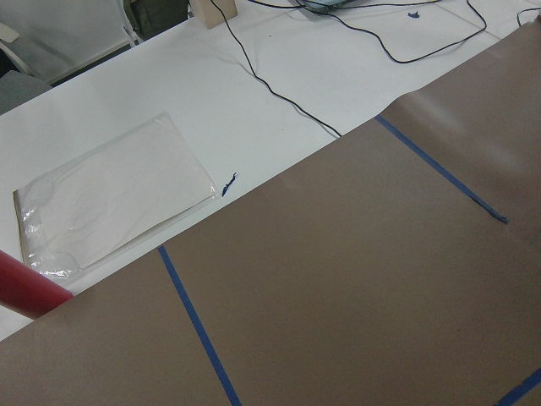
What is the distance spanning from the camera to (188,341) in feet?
1.643

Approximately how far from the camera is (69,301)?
561 millimetres

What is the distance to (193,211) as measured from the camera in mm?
738

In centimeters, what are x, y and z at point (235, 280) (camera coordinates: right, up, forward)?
(-4.8, -10.2, 53.4)

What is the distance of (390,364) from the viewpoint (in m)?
0.445

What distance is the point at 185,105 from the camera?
90.2 centimetres

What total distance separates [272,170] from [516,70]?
1.459ft

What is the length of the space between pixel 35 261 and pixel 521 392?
0.780 metres

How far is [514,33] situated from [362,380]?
2.137 feet

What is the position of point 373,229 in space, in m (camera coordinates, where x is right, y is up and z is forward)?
(0.140, -0.033, 0.538)

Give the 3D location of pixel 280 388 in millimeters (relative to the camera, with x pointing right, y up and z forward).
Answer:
(11, -211, 452)

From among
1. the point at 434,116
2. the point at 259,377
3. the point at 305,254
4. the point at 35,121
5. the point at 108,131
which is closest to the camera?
the point at 259,377

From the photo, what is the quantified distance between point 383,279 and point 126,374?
0.345 m

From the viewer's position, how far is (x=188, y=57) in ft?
3.273

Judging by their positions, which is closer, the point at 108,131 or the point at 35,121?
the point at 108,131

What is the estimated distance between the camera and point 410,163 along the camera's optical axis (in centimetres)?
58.5

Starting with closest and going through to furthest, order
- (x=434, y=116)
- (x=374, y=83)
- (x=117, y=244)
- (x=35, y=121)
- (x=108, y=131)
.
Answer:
1. (x=434, y=116)
2. (x=117, y=244)
3. (x=374, y=83)
4. (x=108, y=131)
5. (x=35, y=121)

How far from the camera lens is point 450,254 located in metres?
0.501

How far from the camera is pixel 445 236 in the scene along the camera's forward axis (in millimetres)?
515

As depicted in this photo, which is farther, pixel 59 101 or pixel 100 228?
pixel 59 101

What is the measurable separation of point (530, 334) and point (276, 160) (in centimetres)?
49.2

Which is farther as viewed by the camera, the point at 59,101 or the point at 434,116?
the point at 59,101

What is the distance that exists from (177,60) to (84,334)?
0.717 metres
